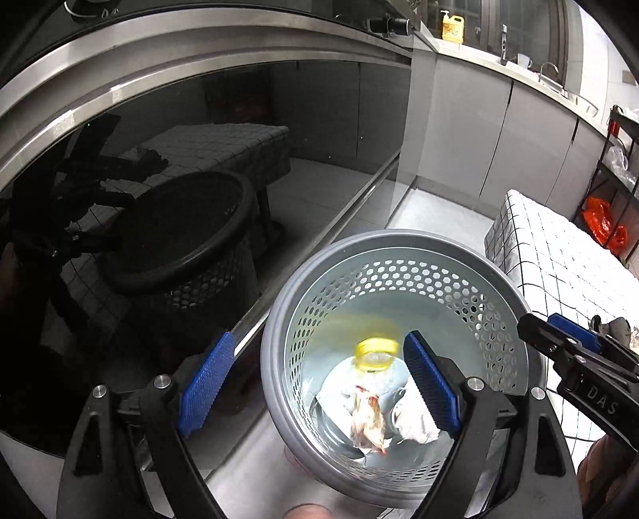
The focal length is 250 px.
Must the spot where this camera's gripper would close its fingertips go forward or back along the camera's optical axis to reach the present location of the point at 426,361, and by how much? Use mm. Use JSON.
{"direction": "back", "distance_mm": 46}

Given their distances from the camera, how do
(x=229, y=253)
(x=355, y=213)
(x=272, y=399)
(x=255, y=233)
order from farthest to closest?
(x=355, y=213)
(x=255, y=233)
(x=229, y=253)
(x=272, y=399)

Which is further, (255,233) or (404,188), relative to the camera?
(404,188)

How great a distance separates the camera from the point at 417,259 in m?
0.270

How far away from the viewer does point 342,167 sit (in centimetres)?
34.9

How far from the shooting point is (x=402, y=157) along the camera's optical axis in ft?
2.232

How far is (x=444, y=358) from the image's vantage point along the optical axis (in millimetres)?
84

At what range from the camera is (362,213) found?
0.523 m

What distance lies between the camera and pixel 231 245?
21.9 centimetres

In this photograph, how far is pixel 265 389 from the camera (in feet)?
0.491

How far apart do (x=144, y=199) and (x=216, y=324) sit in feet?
0.500

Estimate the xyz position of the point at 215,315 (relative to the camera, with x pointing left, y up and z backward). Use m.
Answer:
(0.107, -0.049, -0.230)

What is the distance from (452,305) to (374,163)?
1.089 feet

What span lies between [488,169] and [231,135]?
3.871 feet

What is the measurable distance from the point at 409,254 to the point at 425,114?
2.951ft

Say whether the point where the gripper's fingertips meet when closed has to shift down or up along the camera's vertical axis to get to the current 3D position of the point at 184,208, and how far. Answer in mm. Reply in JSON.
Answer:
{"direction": "up", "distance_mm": 78}

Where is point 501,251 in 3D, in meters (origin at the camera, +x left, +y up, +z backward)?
(-0.327, 0.028, -0.352)

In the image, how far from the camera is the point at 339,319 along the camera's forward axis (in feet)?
1.015

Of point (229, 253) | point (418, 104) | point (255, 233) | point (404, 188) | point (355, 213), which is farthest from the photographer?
point (404, 188)

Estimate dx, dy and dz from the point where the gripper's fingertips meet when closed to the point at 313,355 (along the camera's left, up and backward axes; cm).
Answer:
(0.8, -7.8, -16.6)

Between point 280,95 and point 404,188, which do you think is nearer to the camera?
point 280,95

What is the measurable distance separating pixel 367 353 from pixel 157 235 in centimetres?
33.3

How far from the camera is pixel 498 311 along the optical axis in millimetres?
217

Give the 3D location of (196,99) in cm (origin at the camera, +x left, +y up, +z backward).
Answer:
(8.2, 11.1, -11.8)

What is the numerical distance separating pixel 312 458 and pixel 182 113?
0.232 m

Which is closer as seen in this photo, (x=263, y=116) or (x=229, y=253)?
(x=263, y=116)

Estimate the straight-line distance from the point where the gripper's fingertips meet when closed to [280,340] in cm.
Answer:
6.0
